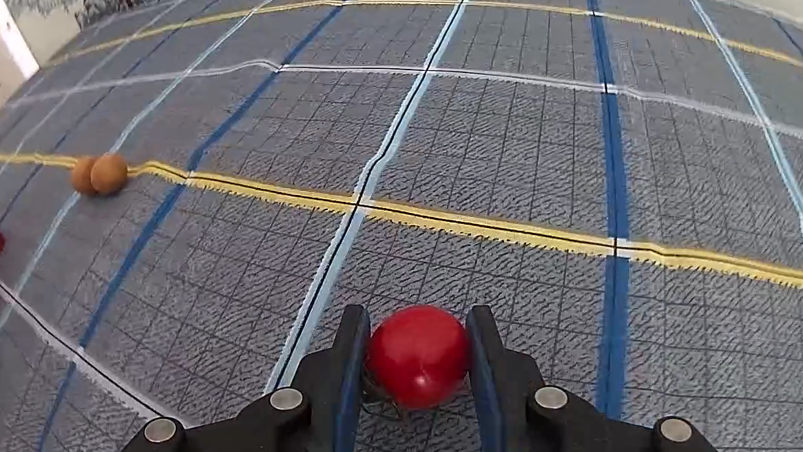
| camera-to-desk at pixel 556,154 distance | 182 millimetres |
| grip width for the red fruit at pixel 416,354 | 29 millimetres |
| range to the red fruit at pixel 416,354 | 105 millimetres |
